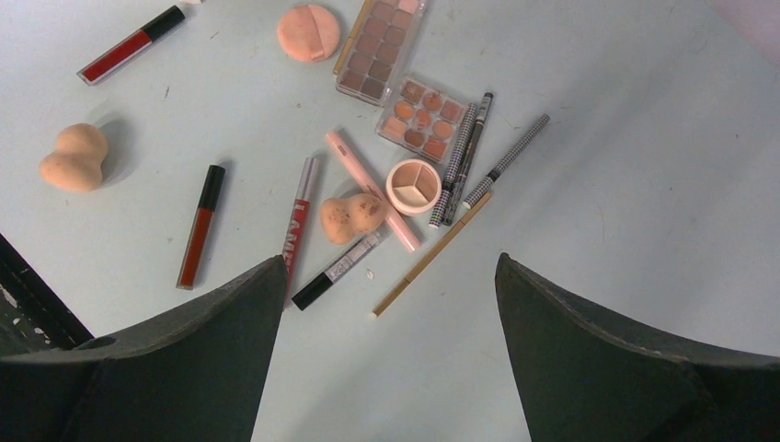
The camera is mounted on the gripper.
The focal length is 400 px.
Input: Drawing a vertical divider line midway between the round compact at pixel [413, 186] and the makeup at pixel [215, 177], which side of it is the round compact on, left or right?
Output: right
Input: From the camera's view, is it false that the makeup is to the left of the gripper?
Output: no
